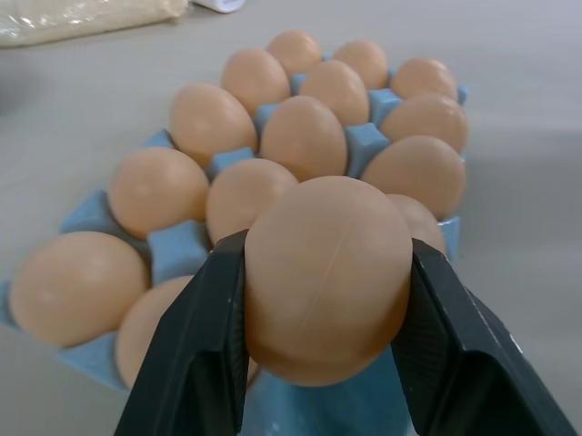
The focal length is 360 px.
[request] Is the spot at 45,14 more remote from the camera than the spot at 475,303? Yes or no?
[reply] Yes.
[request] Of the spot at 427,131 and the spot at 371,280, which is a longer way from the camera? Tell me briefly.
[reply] The spot at 427,131 is the more distant one.
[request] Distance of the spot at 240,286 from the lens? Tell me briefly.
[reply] The camera is 2.9 in from the spot at 240,286.
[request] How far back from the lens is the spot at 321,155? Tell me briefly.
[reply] The spot at 321,155 sits about 6.0 in away.
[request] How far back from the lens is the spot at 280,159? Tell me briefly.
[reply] Somewhere near 6.0 in.
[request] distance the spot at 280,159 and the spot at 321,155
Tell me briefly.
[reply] roughly 0.7 in
